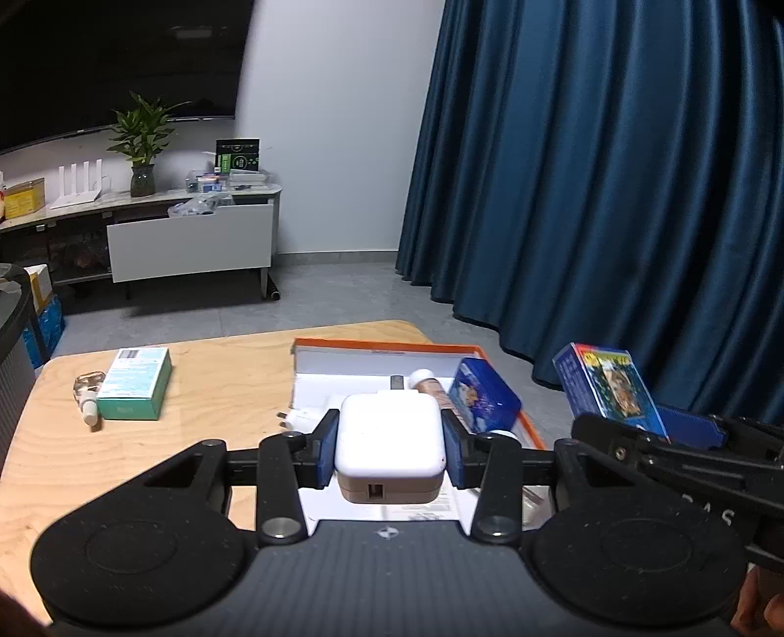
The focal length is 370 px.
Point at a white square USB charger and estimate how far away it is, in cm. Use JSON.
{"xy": [390, 456], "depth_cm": 11.9}
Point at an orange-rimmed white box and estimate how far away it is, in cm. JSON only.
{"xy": [330, 370], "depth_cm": 43.7}
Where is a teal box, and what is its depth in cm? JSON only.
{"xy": [132, 392], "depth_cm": 31.2}
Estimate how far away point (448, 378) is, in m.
0.468
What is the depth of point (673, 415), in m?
0.158
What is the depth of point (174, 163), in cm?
128.2
